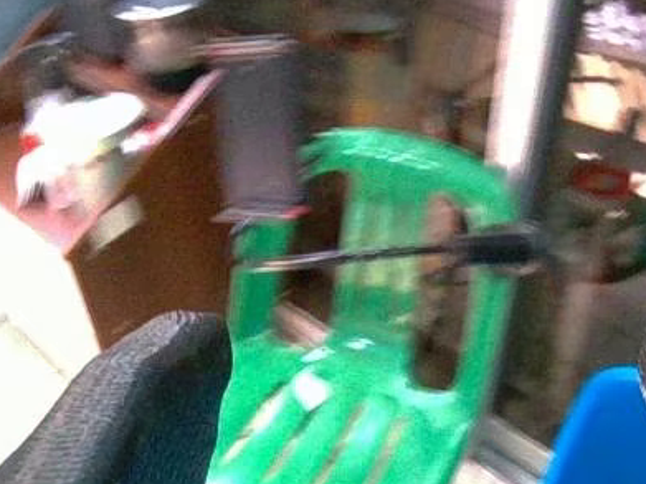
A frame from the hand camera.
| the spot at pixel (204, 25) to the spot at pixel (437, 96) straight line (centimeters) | 34.2 |
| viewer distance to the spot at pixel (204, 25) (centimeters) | 94.9 |
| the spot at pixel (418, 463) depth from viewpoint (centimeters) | 72.2 |
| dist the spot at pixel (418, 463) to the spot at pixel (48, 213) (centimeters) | 58.5 |
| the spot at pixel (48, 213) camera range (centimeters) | 93.3 |
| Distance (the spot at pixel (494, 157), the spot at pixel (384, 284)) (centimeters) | 21.0 |
